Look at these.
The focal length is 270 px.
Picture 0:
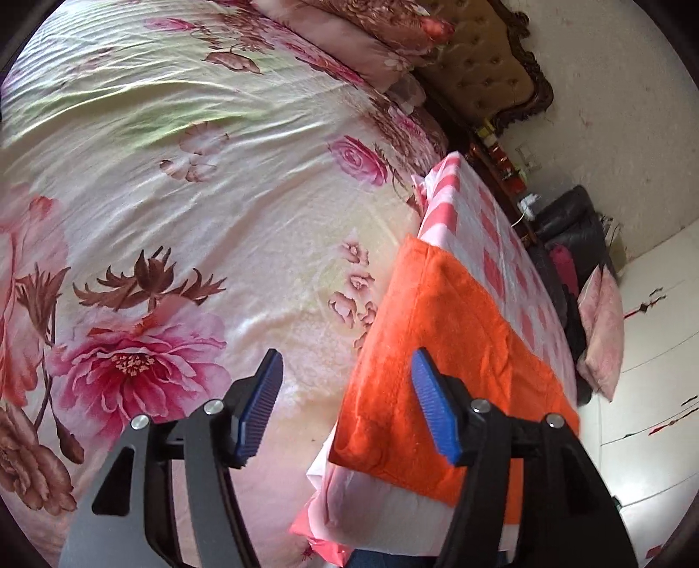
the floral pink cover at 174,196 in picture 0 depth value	20.9 centimeters
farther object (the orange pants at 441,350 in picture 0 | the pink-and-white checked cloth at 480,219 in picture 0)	the pink-and-white checked cloth
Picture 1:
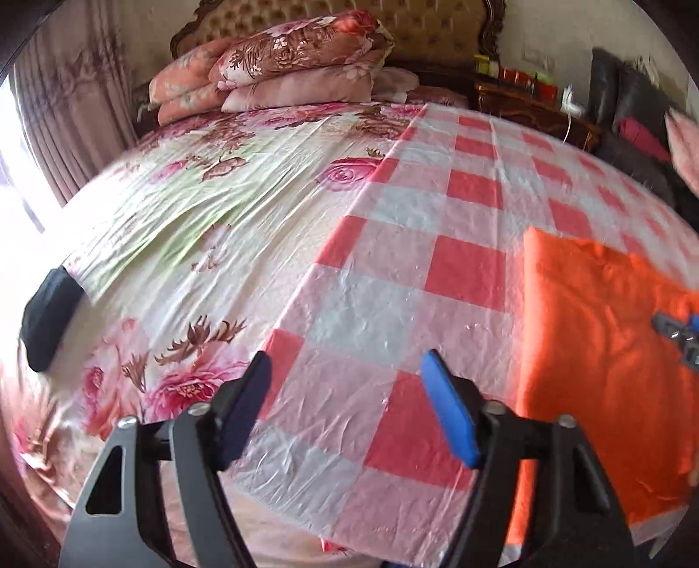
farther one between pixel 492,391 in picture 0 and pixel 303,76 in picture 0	pixel 303,76 in picture 0
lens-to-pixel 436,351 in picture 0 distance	15.6 centimeters
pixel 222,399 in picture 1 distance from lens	7.5 centimeters
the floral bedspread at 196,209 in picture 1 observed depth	45.7 centimeters
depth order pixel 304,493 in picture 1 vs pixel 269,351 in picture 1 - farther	pixel 269,351 in picture 1
